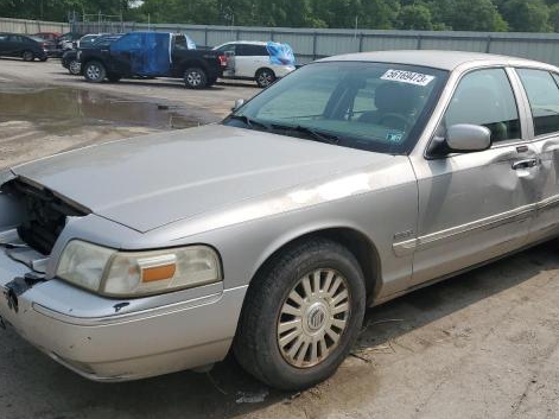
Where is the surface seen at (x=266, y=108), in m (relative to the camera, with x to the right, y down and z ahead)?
(-0.08, -0.67, 4.25)

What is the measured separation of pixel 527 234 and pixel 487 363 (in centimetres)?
119

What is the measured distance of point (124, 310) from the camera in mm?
2484

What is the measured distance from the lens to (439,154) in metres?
3.51

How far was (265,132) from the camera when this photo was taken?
12.9ft

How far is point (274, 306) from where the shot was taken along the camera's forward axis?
2.84 m

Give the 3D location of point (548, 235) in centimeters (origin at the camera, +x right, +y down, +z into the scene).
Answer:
(199, 19, 456)

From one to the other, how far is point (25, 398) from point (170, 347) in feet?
2.95

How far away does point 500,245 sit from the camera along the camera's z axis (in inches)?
158

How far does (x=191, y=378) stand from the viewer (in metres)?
3.24

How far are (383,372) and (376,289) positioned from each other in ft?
1.44

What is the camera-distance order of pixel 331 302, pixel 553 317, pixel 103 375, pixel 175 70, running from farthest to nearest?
pixel 175 70 > pixel 553 317 > pixel 331 302 > pixel 103 375

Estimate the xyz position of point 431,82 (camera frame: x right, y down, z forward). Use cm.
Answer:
(91, -76, 375)

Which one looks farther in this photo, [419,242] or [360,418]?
[419,242]

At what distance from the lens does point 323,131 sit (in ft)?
12.3

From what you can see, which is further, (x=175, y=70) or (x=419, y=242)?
(x=175, y=70)

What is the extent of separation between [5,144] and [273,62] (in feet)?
51.2

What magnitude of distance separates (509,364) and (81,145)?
23.8ft

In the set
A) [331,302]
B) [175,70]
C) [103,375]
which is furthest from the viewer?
[175,70]

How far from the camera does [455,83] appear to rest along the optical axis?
12.3ft

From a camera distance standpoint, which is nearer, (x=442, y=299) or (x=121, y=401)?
(x=121, y=401)

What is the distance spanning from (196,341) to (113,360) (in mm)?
335

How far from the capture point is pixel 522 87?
4247 millimetres
